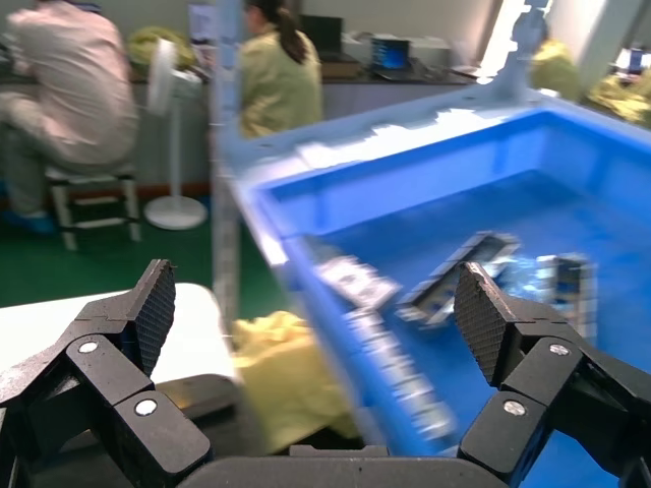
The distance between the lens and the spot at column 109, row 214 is two hundred twenty-two centimetres.
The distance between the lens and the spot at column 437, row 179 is forty-nine centimetres.
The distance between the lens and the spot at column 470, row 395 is thirty-one centimetres.
